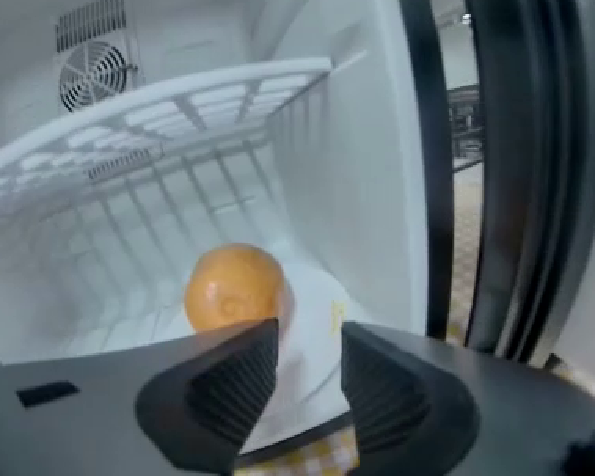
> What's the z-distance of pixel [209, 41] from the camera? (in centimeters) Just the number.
19.4
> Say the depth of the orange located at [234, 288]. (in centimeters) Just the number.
14.4
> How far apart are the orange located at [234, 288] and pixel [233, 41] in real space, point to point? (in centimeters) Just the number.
24.7
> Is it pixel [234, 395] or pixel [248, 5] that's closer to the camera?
pixel [234, 395]
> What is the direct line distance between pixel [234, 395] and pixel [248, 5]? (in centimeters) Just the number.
28.4
